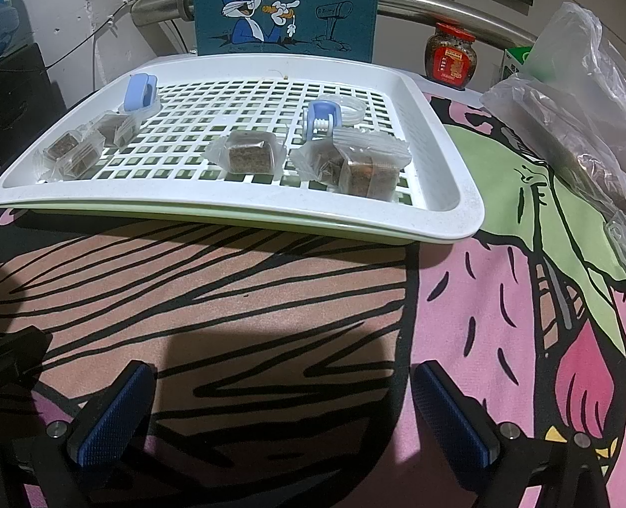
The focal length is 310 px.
<question>What's the front-to-back distance from the surface at (422, 221) to the surface at (452, 154), relative to the camera?
(a) 4.4 cm
(b) 8.1 cm
(c) 28.0 cm
(d) 15.1 cm</question>
<answer>a</answer>
<question>What's the front-to-back distance from the surface at (232, 365) to the surface at (364, 173), relative to the camera?
(a) 2.7 cm
(b) 5.5 cm</question>
<answer>a</answer>
<question>What's the front-to-back distance from the surface at (389, 470) to the surface at (190, 134), relative to the camera?
(a) 11.5 cm
(b) 18.9 cm</question>
<answer>a</answer>
<question>How far away from the viewer does the surface at (461, 73) sit?
(a) 24.3 cm
(b) 37.6 cm
(c) 10.1 cm
(d) 15.7 cm</question>
<answer>b</answer>
<question>How far from the surface at (389, 470) is the surface at (232, 365)?
(a) 12.0 cm
(b) 4.5 cm
(c) 2.8 cm
(d) 7.4 cm</question>
<answer>d</answer>
